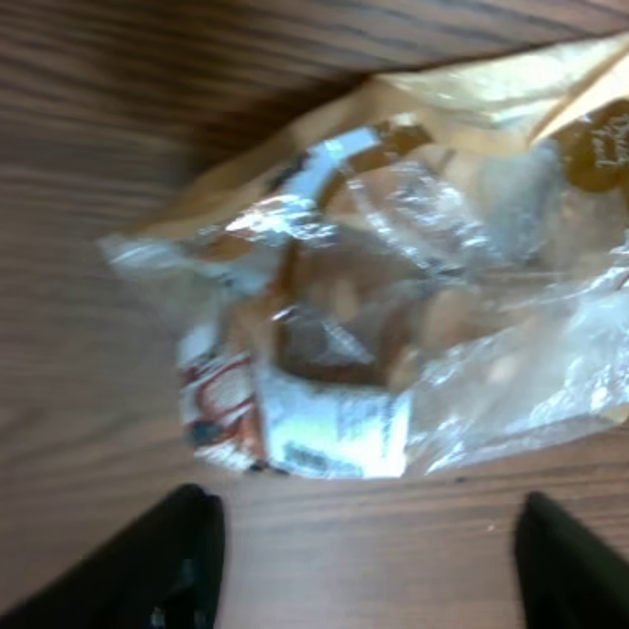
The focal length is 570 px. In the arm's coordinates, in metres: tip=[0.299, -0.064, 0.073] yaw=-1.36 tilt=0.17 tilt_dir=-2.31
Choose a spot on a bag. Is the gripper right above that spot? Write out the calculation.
Bag: pixel (526, 254)
Spot straight below the gripper: (339, 346)
Gap right in the image ≈ 0.045 m
Gap up in the image ≈ 0.018 m
Image right, in the arm's axes = (cos(yaw), sin(yaw)) = (cos(-1.36), sin(-1.36)) = (0.209, -0.978)
Image up, in the arm's axes = (-sin(yaw), cos(yaw)) = (0.978, 0.209)
Move = gap right * image right + gap up * image up = 0.045 * (0.209, -0.978) + 0.018 * (0.978, 0.209) = (0.027, -0.040) m
New position = tip + move = (0.299, -0.064) + (0.027, -0.040) = (0.326, -0.104) m
Length of the move = sqrt(0.027^2 + (-0.040)^2) = 0.048 m
Lined up (within 0.02 m)? 0.048 >= 0.02, so no
